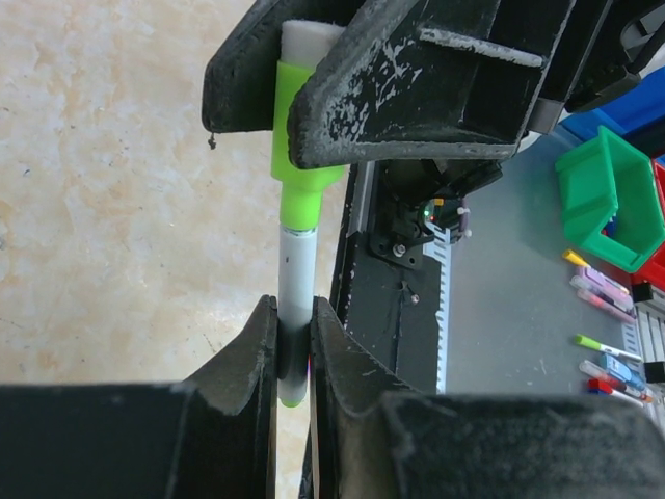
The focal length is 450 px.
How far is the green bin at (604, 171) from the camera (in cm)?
65.5
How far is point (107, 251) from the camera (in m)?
0.34
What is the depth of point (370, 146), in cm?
8.6
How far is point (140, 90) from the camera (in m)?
0.40
